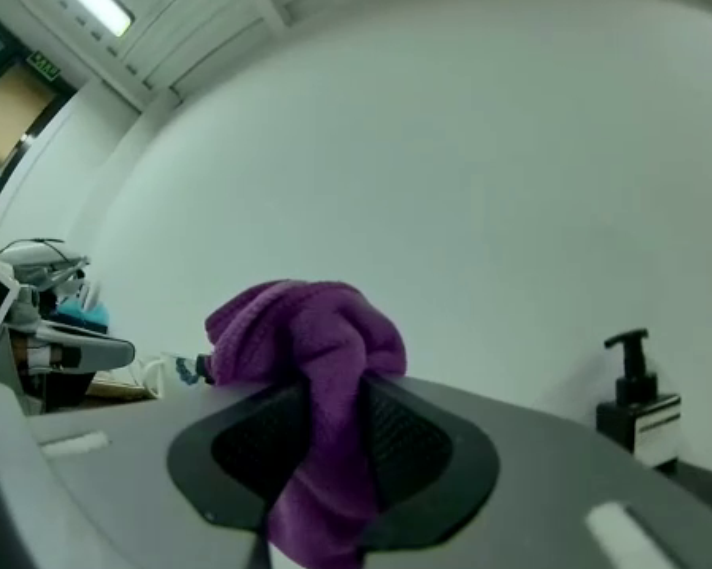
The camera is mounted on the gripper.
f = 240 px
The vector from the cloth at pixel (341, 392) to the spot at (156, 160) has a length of 66.5in.
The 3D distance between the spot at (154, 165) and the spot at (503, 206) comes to 64.9in.
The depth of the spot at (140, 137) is 55.4in.
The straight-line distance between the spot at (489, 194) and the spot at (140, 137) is 104.2in.
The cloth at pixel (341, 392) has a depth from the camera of 3.9in.
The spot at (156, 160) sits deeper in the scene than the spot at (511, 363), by 31.3in.
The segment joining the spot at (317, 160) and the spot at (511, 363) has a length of 18.6in.
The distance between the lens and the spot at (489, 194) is 11.8in.
